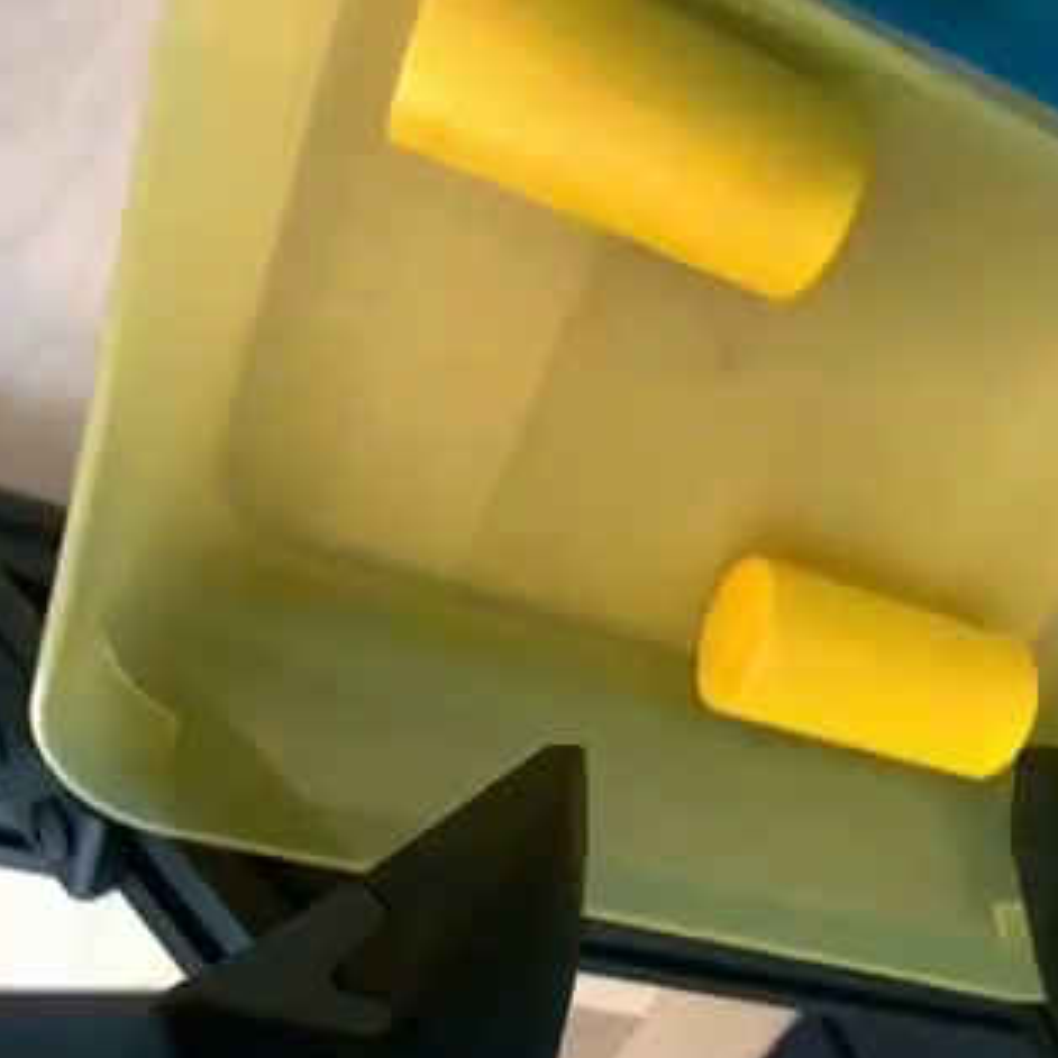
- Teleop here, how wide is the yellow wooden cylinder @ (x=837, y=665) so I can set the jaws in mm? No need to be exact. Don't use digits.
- twenty-nine millimetres
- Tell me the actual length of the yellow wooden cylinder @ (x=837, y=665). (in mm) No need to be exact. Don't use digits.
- sixty-seven millimetres
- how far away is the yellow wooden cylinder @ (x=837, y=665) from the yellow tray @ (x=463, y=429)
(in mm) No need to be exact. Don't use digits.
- eighty millimetres
